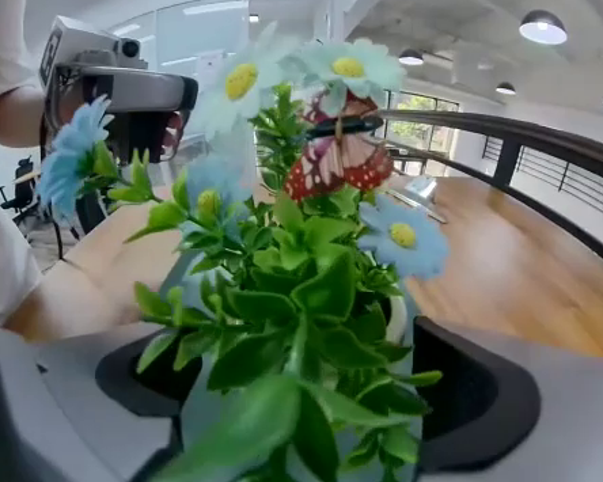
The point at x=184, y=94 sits 11 cm from the camera.
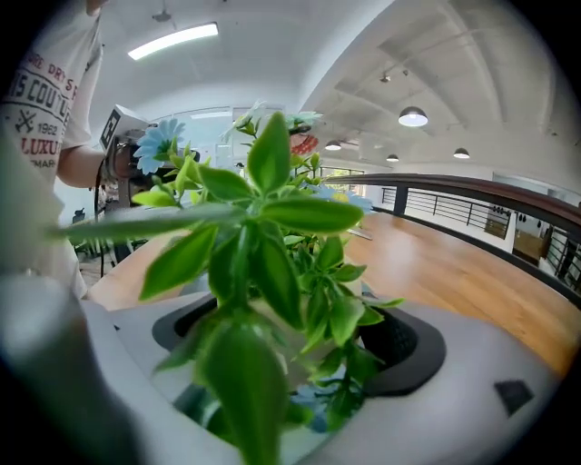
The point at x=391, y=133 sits 406 cm from the camera.
